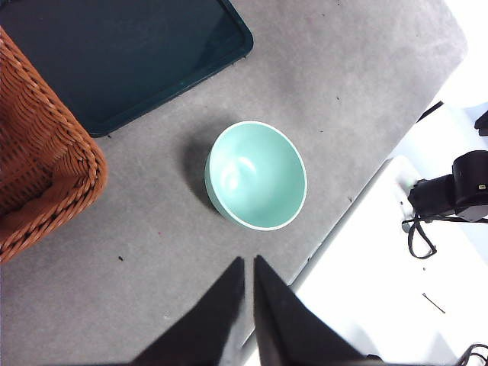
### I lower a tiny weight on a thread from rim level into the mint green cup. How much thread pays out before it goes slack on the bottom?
5.1 cm

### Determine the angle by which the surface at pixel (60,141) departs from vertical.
25°

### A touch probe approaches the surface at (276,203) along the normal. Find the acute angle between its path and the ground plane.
44°

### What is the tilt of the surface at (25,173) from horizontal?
3°

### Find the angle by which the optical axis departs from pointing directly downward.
32°

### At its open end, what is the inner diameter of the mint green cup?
11.5 cm

